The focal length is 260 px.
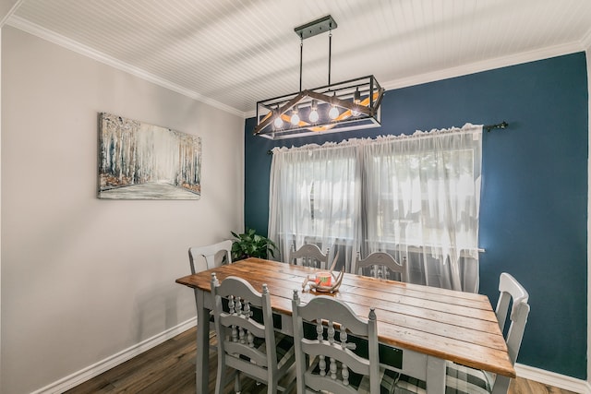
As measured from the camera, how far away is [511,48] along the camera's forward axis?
2.15 metres

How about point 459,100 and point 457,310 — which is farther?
point 459,100

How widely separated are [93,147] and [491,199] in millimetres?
3492

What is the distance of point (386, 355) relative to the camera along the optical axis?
4.40 ft

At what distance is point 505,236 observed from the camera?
2.28 meters

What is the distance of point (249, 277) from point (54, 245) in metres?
1.50

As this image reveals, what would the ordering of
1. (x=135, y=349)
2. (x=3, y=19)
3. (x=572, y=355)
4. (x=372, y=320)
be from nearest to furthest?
(x=372, y=320) < (x=3, y=19) < (x=572, y=355) < (x=135, y=349)

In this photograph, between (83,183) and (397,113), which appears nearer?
(83,183)

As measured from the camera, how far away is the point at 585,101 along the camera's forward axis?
204cm

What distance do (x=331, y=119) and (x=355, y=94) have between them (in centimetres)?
22

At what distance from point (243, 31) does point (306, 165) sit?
5.40ft

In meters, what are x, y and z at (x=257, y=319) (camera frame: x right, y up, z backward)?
(-0.28, -0.90, -1.93)

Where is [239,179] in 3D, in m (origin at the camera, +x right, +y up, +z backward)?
(-0.80, 0.25, -3.78)

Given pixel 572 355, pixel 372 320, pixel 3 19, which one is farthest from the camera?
pixel 572 355

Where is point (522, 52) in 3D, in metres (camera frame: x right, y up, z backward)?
(1.90, 1.21, -2.20)

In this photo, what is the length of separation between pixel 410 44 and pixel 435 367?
2217 millimetres

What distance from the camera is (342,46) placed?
213cm

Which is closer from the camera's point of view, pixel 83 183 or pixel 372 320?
pixel 372 320

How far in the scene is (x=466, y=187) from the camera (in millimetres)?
2393

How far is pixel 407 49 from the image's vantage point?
7.14 ft

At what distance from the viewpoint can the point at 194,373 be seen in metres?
2.27

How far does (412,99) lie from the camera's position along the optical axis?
269cm

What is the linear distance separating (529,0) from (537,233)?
67.5 inches
